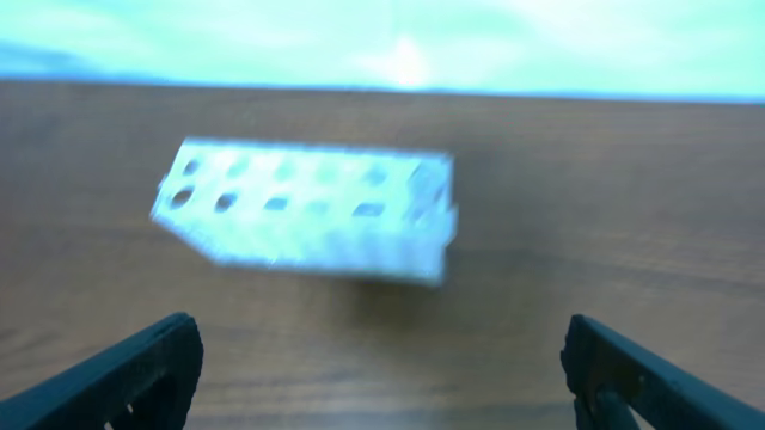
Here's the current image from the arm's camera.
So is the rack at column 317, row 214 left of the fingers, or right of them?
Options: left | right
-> left
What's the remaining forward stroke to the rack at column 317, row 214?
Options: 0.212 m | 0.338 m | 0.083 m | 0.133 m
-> 0.133 m
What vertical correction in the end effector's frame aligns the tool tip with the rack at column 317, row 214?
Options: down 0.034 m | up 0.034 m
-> down 0.034 m
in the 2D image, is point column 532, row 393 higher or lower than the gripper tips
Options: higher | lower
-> lower
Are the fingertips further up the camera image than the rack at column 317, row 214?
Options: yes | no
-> no
